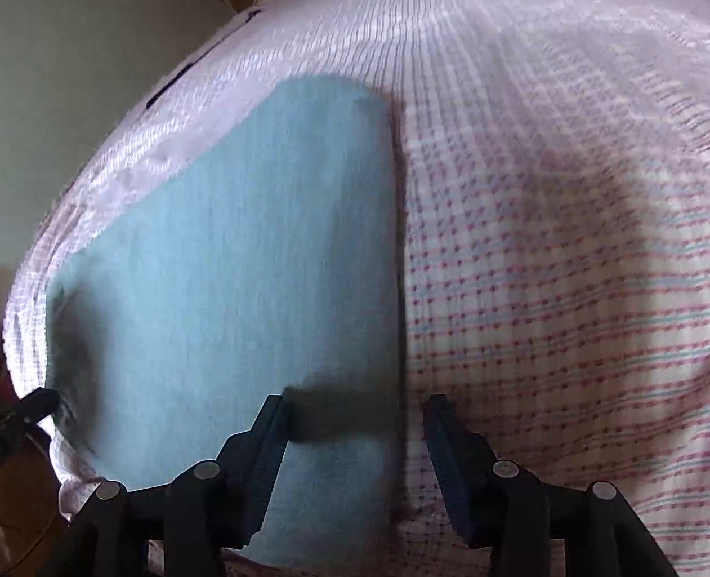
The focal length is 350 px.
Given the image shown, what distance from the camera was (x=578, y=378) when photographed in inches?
3.50

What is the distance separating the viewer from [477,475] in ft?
0.224

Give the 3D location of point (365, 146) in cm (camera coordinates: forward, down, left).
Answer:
(14.6, -6.3, -0.5)

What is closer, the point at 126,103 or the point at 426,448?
the point at 426,448

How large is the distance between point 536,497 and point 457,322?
65 mm

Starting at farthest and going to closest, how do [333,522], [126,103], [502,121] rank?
1. [126,103]
2. [502,121]
3. [333,522]

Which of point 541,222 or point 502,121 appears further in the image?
point 502,121

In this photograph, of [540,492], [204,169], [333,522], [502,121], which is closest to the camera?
[540,492]

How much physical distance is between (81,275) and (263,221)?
20.8 cm

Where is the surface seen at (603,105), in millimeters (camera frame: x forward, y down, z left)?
(115, -90, -116)

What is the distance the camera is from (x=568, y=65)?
13.5cm

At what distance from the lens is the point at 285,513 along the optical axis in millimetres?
110

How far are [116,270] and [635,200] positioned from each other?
0.291m

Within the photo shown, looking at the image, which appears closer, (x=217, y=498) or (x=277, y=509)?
(x=217, y=498)

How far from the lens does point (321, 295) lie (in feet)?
0.431

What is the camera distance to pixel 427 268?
4.87 inches

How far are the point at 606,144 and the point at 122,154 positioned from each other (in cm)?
57.0

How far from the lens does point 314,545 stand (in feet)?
0.335

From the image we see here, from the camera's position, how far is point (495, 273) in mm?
111

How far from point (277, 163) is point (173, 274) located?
8.2 centimetres

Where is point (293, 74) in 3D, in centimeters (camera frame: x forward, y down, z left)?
(26.4, -19.2, 5.5)

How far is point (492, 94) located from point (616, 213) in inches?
3.41

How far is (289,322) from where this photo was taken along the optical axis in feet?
0.438
